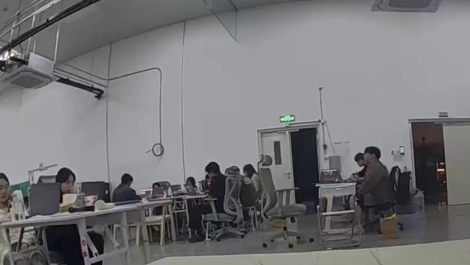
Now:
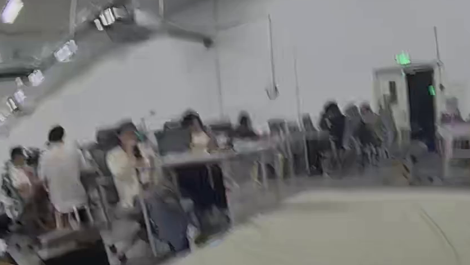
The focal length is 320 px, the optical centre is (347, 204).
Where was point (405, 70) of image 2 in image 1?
[289, 130]
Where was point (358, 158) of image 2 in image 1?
[240, 220]
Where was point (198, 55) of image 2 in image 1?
[89, 106]
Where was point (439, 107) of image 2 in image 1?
[322, 166]
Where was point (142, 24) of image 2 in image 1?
[36, 69]
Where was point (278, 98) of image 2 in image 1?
[163, 156]
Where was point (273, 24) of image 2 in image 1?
[163, 80]
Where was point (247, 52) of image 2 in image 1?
[136, 107]
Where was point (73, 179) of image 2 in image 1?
out of view
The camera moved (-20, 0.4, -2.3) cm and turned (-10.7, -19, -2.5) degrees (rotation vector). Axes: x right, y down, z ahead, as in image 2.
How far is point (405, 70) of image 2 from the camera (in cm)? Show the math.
Same point in image 1: (289, 130)
Lens distortion: too large to triangulate
Depth ~ 672.0 cm
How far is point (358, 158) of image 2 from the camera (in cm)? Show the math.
Same point in image 1: (240, 220)
Lens distortion: small
With the camera's turn undone = (240, 220) rotated by (10.7, 19, 2.5) degrees = (350, 158)
Shift in x = 350 - 358 = -8 px, too small to triangulate
Depth ~ 525.1 cm
